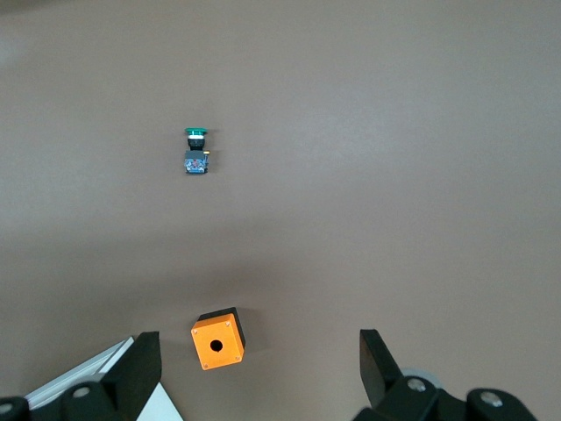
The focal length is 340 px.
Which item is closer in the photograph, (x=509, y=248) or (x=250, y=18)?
(x=250, y=18)

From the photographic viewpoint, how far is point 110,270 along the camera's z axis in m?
0.646

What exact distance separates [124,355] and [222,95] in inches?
21.39

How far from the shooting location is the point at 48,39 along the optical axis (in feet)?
1.946

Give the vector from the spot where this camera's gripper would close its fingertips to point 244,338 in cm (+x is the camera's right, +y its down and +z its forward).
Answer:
(-6.4, 18.6, 49.4)

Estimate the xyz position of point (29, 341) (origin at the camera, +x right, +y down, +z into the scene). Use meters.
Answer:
(-0.503, 0.258, 0.668)

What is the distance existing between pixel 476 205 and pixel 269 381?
0.517 meters

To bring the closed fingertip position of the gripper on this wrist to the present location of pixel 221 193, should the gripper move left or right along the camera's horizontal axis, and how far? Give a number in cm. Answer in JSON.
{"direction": "left", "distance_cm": 10.1}

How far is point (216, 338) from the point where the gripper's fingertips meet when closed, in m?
0.474

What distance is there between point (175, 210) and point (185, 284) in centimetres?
14.4

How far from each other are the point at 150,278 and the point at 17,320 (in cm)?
28.4

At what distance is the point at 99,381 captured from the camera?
0.372ft

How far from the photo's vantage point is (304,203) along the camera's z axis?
0.622 metres

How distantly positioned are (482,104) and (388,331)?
0.448 m

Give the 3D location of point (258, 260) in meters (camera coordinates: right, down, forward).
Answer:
(-0.046, 0.090, 0.638)

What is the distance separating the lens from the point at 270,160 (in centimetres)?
61.3

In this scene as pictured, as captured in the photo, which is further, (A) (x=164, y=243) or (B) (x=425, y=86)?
(A) (x=164, y=243)

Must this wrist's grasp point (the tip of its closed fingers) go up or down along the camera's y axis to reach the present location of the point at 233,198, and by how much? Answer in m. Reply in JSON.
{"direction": "up", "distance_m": 0.084}

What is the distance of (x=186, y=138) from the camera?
611mm

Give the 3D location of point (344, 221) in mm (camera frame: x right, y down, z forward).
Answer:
(113, 18, 625)

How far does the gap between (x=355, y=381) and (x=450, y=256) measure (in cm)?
30.5

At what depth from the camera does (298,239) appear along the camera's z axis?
63.1cm

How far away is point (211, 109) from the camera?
60.3cm

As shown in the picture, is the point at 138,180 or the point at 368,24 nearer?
the point at 368,24

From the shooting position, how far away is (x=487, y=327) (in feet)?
2.113
